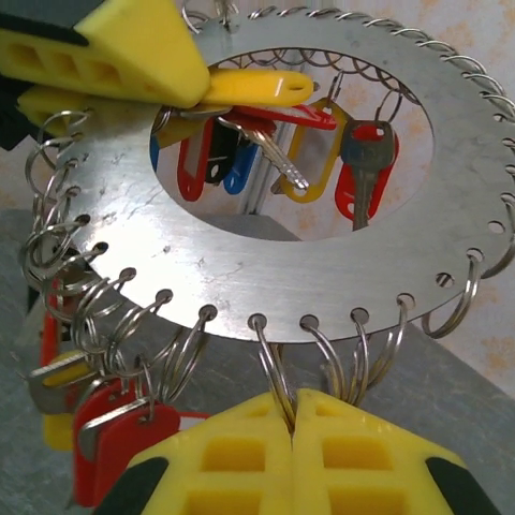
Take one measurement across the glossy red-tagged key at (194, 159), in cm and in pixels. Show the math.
Physical size ≈ 1.1 cm
Opposite edges: (179, 157), (207, 161)
Size in pixels = √((207 − 179)² + (161 − 157)²) = 28 px
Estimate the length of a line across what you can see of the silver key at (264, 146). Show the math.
Physical size ≈ 3.2 cm
Opposite edges: (237, 123), (308, 183)
Size in pixels = √((308 − 237)² + (183 − 123)²) = 93 px
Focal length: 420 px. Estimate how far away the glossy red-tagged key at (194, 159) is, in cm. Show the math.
Depth = focal length × physical size / size in pixels = 420 × 1.1 / 28 = 16.5 cm
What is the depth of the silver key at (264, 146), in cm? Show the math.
Depth = focal length × physical size / size in pixels = 420 × 3.2 / 93 = 14.5 cm
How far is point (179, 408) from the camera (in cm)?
36.2
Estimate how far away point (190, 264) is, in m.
0.103
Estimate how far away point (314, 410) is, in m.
0.081
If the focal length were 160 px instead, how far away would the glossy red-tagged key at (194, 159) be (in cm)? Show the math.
Depth = focal length × physical size / size in pixels = 160 × 1.1 / 28 = 6.3 cm
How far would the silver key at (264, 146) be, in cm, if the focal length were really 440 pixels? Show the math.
Depth = focal length × physical size / size in pixels = 440 × 3.2 / 93 = 15.1 cm
